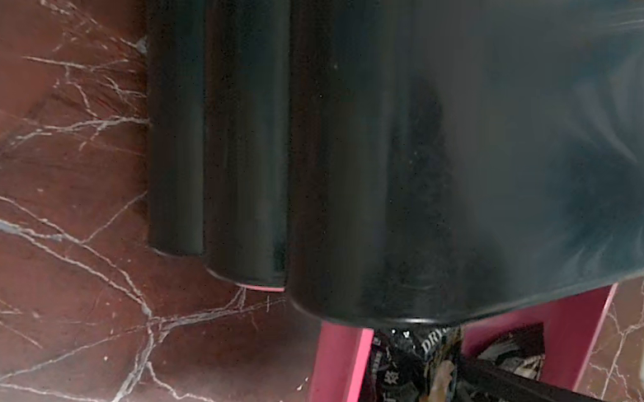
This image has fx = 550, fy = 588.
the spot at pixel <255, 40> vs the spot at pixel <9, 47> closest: The spot at pixel <255, 40>
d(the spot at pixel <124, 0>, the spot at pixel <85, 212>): 10cm
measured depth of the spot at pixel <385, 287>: 15cm
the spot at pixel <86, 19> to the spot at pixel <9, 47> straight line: 3cm
